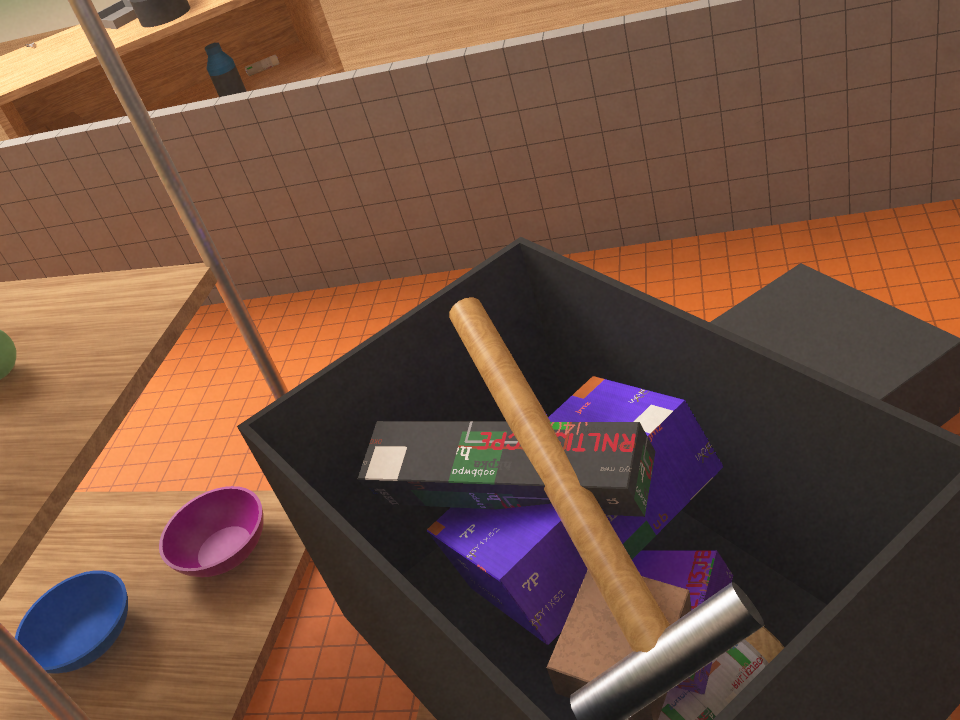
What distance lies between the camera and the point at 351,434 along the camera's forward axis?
72.4 centimetres

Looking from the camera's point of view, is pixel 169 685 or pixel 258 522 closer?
pixel 169 685

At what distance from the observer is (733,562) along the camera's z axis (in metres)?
0.742

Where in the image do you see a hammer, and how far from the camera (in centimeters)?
(604, 552), 55.6 centimeters

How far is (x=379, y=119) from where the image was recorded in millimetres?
1041

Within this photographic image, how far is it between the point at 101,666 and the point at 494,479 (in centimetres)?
41.7

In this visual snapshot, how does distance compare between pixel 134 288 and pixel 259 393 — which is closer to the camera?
pixel 134 288

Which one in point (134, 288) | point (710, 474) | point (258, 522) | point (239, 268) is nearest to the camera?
point (710, 474)

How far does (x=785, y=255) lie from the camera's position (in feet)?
3.343

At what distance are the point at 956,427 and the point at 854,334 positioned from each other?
0.370ft

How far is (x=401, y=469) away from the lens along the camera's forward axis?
64.8 centimetres

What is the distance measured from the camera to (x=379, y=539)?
0.783 m

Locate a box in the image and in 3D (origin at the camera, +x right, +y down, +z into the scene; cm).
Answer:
(503, 465), at (1.5, 6.7, 61.7)

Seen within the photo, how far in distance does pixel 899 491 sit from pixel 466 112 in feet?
2.052

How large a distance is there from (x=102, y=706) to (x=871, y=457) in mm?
608

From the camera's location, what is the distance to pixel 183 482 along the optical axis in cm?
98.5

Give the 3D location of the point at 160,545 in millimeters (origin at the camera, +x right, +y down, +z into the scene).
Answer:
(-279, 162, 853)

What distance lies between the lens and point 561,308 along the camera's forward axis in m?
0.760

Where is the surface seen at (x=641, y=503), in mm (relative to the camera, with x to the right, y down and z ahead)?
(98, 87, 594)
